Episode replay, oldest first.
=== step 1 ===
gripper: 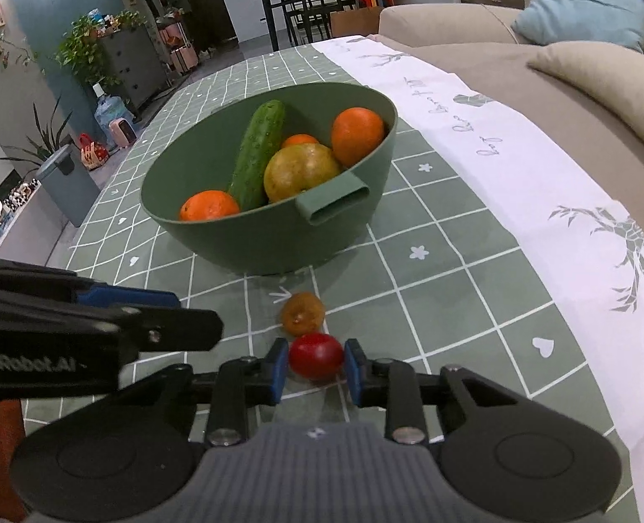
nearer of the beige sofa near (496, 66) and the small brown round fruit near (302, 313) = small brown round fruit
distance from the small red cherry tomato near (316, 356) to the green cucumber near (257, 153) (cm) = 17.8
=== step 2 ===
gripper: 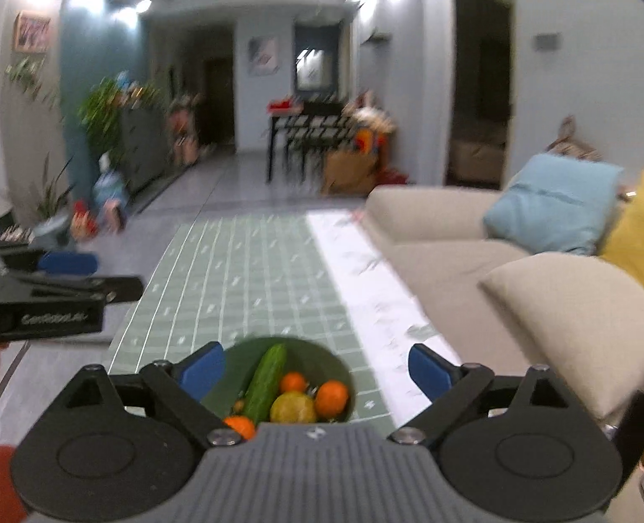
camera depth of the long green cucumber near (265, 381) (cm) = 38.9
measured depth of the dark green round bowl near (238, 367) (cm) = 42.1
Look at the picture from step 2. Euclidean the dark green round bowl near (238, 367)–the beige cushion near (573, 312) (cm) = 59.6
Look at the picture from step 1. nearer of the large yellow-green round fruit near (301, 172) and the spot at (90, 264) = large yellow-green round fruit near (301, 172)
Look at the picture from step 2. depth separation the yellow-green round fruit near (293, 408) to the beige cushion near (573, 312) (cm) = 9.2
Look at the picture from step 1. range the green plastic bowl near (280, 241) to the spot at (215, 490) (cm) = 14.0
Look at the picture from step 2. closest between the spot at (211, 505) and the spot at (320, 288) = spot at (211, 505)
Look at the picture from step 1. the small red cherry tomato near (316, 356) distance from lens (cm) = 13.9
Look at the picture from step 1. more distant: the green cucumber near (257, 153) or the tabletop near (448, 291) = green cucumber
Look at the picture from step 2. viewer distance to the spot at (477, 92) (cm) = 357.0
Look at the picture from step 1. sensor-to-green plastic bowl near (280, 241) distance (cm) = 17.1
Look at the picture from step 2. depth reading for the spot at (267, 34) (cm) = 394.0
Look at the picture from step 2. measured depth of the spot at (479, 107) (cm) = 366.1
